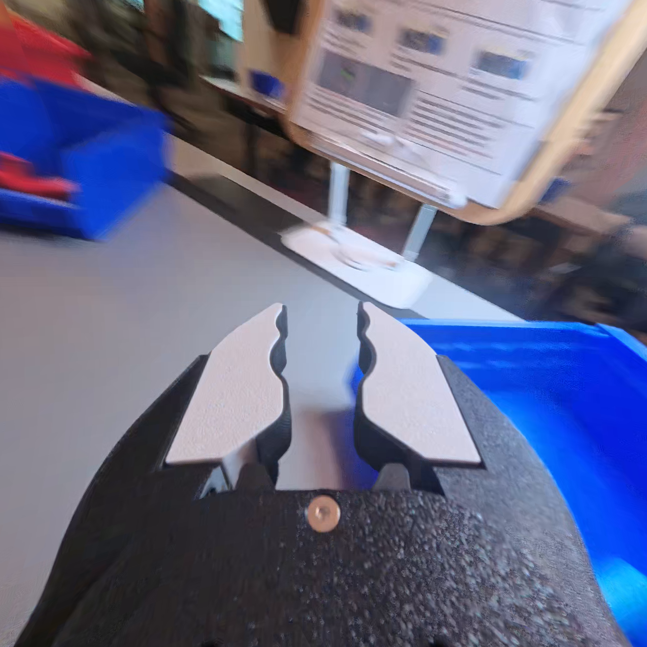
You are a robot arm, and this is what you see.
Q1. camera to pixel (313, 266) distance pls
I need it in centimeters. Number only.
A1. 44

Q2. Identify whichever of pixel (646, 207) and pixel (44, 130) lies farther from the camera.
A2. pixel (646, 207)

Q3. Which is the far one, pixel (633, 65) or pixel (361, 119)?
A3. pixel (633, 65)

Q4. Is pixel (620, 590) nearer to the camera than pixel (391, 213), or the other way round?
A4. pixel (620, 590)

